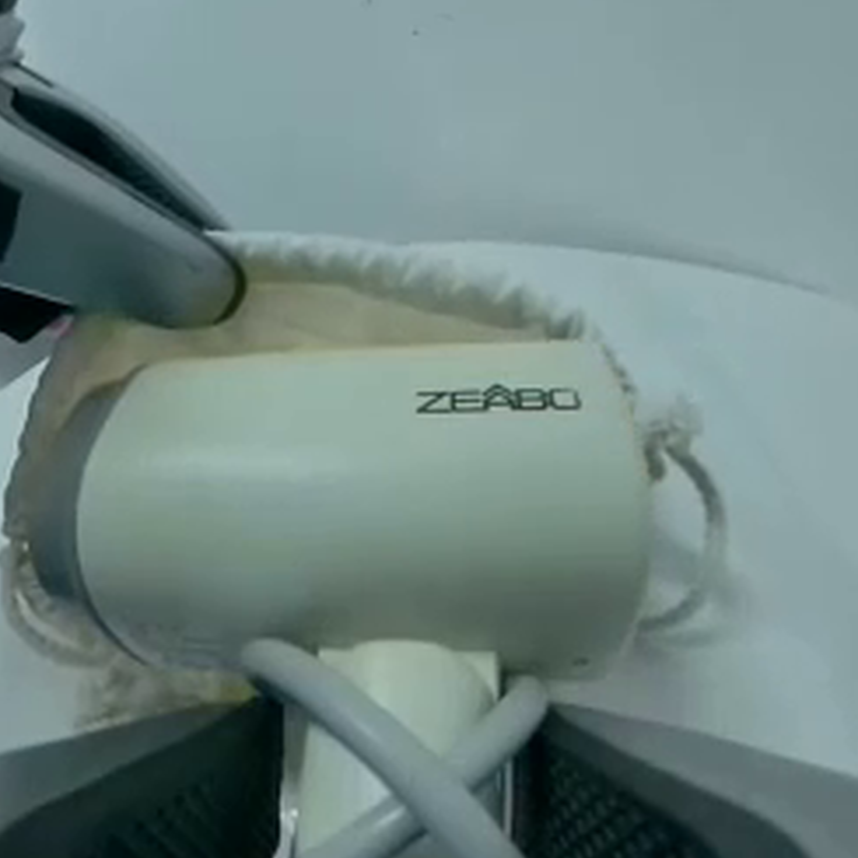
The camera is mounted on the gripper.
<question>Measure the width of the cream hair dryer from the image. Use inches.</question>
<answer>2.1</answer>
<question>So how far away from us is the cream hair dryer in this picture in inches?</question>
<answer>3.4</answer>
